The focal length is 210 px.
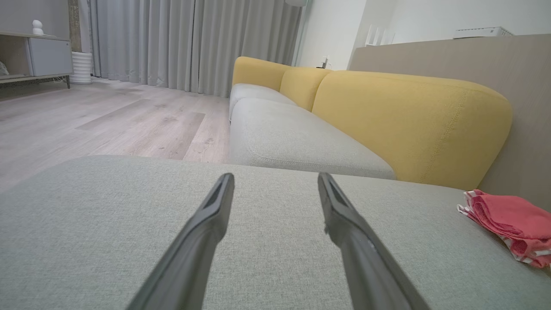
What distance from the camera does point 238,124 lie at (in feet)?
3.310

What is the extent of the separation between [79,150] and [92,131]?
1.090 ft

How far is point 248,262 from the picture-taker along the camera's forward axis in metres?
0.218

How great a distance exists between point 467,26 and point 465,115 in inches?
36.39

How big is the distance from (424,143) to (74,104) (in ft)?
8.044

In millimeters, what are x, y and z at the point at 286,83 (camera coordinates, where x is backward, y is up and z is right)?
(-2475, 955, 136)

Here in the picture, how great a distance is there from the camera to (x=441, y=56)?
99.3 centimetres

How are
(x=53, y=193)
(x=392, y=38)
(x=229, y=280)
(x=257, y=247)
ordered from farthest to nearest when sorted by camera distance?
(x=392, y=38) → (x=53, y=193) → (x=257, y=247) → (x=229, y=280)

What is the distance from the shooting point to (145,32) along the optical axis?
2.899 metres

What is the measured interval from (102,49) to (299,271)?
13.193 feet

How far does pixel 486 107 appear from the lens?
0.624 meters

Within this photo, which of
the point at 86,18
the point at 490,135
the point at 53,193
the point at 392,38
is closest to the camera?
the point at 53,193

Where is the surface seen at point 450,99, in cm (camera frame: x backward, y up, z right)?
(-65.4, 20.9, 56.4)

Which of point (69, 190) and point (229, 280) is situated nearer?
point (229, 280)

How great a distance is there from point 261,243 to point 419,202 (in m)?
0.359

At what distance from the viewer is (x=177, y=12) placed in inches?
113.53

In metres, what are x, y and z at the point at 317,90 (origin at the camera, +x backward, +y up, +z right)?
(-1.645, 0.577, 0.333)

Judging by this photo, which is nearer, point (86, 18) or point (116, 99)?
point (116, 99)

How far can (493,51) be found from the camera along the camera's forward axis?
2.517ft

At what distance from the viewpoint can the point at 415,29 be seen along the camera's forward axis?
4.783ft

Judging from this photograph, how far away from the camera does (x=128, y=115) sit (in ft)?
5.649

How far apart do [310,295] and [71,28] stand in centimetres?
348.2

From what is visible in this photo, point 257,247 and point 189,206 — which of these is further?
point 189,206
